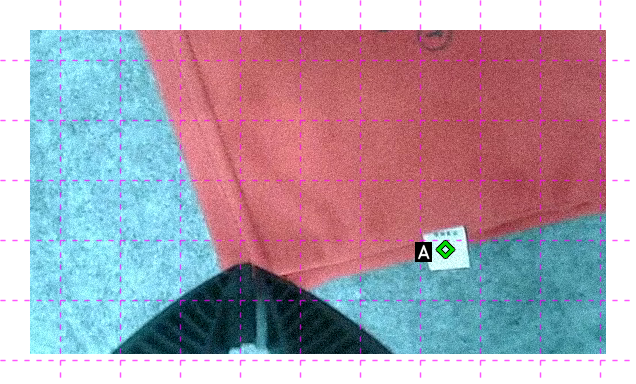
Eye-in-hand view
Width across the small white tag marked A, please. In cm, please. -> 1.5 cm or so.
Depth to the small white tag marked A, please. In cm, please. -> The depth is 19.4 cm.
